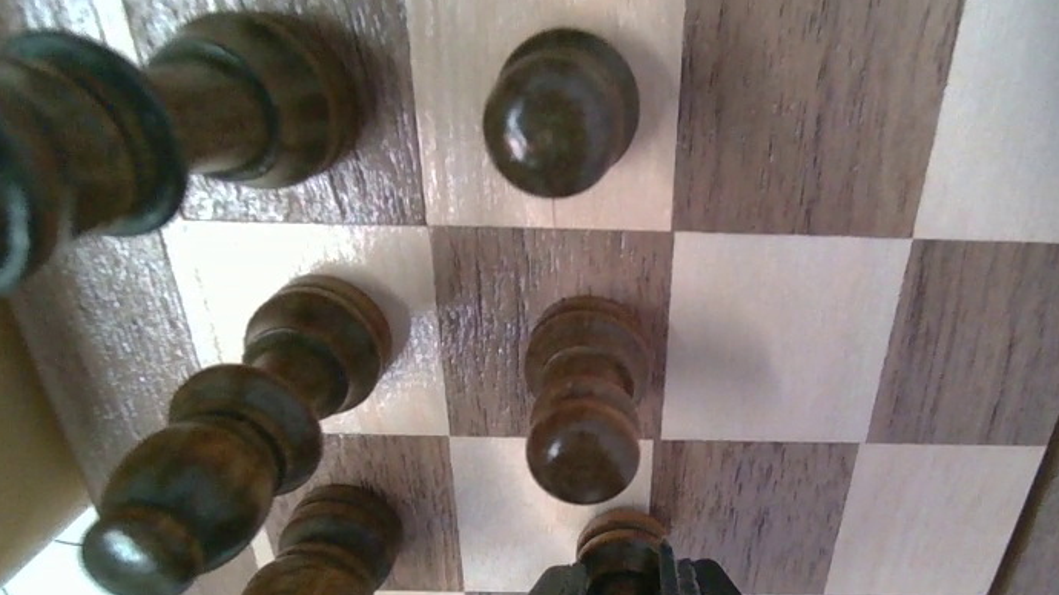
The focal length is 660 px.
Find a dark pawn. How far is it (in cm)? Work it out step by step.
Location: (564, 98)
Endpoints: (495, 81), (627, 147)
Apparent size = sqrt((627 - 495)^2 + (147 - 81)^2) = 148 px
Physical size: about 1.2 cm
Depth = focal length * physical size / apparent size = 660 * 1.2 / 148 = 5.4 cm
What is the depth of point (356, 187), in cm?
7.8
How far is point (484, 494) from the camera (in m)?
0.10
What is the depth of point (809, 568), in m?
0.11
